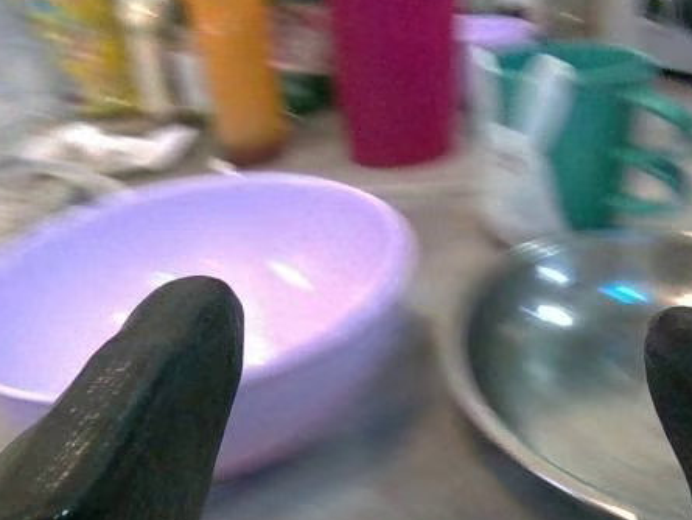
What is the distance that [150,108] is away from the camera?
57.9 cm

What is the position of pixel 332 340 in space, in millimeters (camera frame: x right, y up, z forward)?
(-3, -20, 161)

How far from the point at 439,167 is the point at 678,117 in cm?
19.7

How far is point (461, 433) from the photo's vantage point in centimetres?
20.8

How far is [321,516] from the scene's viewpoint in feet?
0.615

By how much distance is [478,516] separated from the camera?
0.180 m

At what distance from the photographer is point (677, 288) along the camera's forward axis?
0.240 m

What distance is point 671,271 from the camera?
243 mm

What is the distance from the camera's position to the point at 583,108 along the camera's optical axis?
0.848 ft

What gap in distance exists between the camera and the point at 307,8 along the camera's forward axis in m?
0.532

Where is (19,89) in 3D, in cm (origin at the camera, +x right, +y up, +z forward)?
(-29.1, 15.2, 59.3)

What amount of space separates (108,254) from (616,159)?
21.5 cm

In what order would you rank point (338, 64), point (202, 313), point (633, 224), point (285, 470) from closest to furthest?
1. point (202, 313)
2. point (285, 470)
3. point (633, 224)
4. point (338, 64)

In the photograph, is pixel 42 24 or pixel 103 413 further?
pixel 42 24

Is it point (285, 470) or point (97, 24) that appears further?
point (97, 24)

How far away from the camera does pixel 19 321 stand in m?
0.208

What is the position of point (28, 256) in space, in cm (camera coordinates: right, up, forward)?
(-10.9, 0.1, 22.7)

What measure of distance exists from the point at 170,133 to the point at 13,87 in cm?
18.3

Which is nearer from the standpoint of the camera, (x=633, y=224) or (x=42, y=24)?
(x=633, y=224)

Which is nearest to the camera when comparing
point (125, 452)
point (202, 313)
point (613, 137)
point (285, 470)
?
point (125, 452)

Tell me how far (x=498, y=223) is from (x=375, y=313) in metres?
0.162

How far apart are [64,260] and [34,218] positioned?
15.2 centimetres

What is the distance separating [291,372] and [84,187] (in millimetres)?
281
